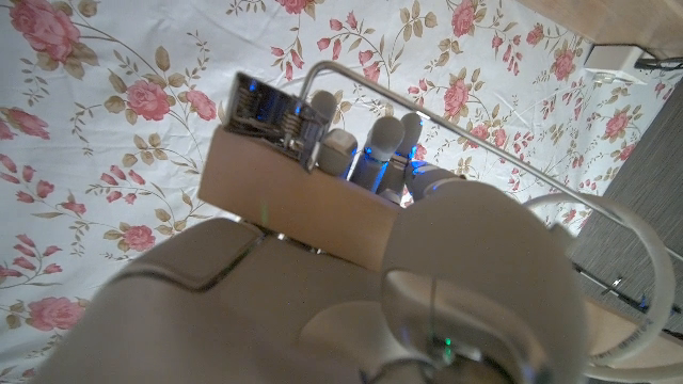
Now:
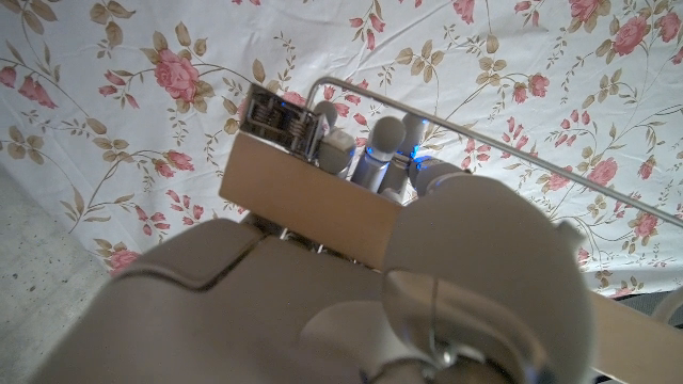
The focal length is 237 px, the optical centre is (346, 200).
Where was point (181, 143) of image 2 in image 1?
[35, 104]
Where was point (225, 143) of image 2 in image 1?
[103, 120]
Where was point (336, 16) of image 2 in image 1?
[258, 39]
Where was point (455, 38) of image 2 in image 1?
[361, 96]
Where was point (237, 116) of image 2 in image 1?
[126, 96]
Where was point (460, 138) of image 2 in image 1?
hidden
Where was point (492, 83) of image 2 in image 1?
hidden
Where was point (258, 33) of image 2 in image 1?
[169, 22]
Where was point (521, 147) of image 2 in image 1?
hidden
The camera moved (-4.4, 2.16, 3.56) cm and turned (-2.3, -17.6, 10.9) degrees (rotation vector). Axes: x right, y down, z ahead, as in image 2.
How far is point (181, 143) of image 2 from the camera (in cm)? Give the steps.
Match in image 1: (35, 104)
Lens distortion: small, but non-square pixels can throw off triangulation
Depth ≈ 36.9 cm
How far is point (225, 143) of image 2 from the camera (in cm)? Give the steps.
Match in image 1: (103, 120)
Lens distortion: small
Without the rotation = (103, 120) rotated by (2.3, 17.6, -10.9) degrees = (209, 160)
Disparity in y = 160 − 143 = 17 px
Pixels from centre = 160 − 200 = -40 px
Depth = (focal length × move down − pixels from centre × move ahead) ÷ disparity = (237 × 2.16 − (-40) × 3.56) ÷ 17 = (511.92 − (-142.4)) ÷ 17 = 654.32 ÷ 17 = 38.5 cm
